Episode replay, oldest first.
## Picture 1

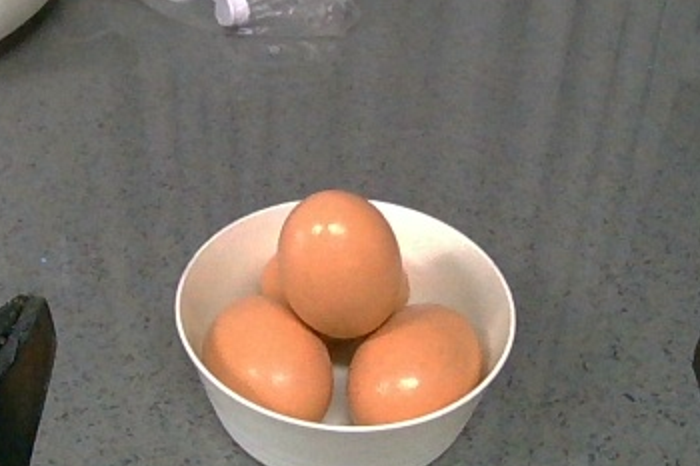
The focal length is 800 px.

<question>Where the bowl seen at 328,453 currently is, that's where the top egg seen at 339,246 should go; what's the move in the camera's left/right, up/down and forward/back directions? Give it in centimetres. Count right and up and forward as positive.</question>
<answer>-0.4, -6.3, -1.1</answer>
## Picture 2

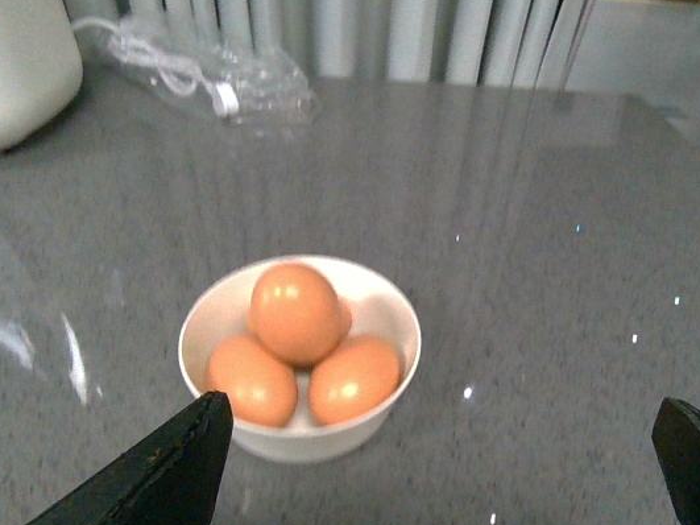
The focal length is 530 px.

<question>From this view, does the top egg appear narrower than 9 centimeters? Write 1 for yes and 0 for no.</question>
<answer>1</answer>
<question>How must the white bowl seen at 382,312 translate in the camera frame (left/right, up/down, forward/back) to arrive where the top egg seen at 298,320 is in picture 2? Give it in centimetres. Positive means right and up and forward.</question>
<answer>-3.7, -0.1, -5.5</answer>
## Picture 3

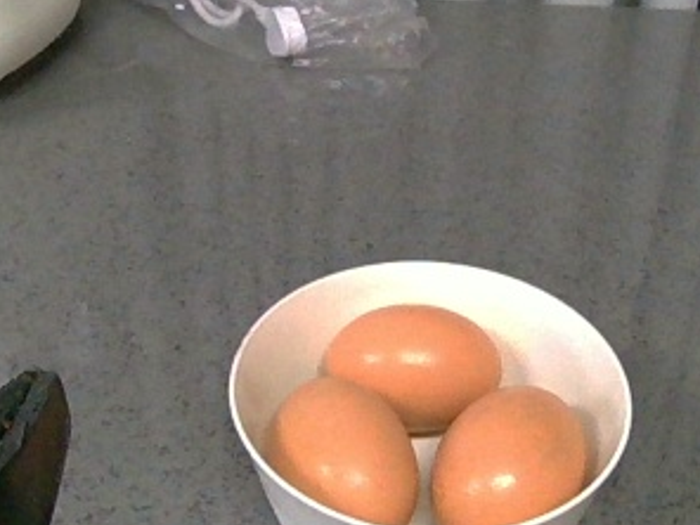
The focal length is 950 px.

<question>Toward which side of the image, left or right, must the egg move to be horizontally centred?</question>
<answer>left</answer>
